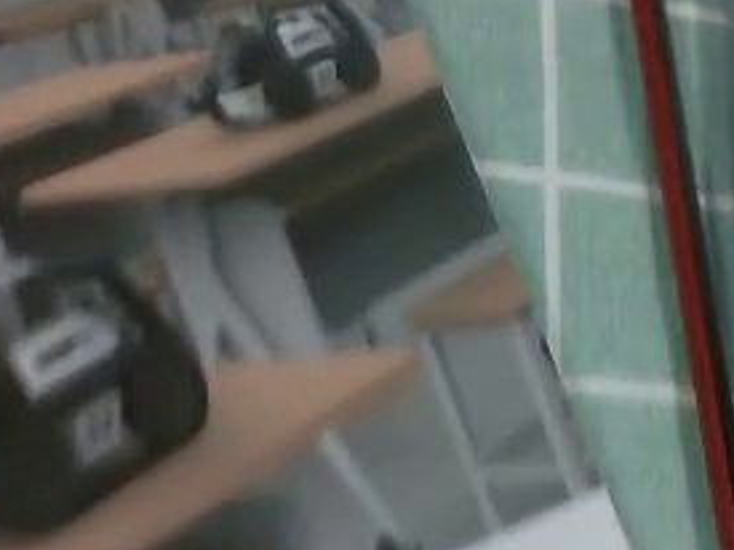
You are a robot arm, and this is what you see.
Operator: Guess how far pixel (441, 220) is from the lens.
a: 29.9 centimeters
b: 108.1 centimeters
c: 56.9 centimeters
Robot: a
Operator: camera to pixel (308, 380) distance pls
a: 6.3 centimeters
b: 28.1 centimeters
c: 13.3 centimeters
d: 59.0 centimeters
Robot: b
Operator: Would you say pixel (14, 209) lies more than 20 centimeters from where the camera is?
a: No
b: Yes
Robot: b
